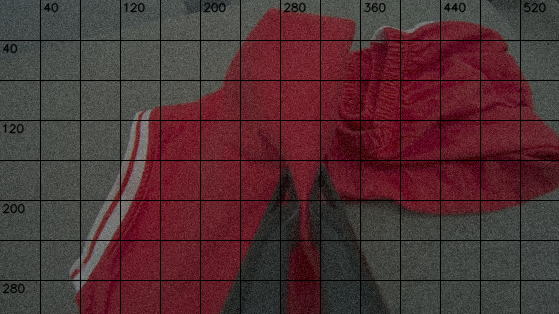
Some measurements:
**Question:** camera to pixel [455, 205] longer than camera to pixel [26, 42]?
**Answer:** No.

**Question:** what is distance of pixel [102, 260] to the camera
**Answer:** Roughly 200 mm.

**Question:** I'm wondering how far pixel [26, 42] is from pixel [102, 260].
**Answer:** Roughly 761 mm.

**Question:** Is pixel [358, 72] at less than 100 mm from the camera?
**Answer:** No.

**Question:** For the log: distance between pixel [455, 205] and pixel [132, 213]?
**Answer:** Roughly 238 mm.

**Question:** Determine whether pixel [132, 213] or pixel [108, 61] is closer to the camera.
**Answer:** Pixel [132, 213].

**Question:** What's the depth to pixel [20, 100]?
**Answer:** Roughly 318 mm.

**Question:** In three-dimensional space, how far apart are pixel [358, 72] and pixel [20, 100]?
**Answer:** Roughly 388 mm.

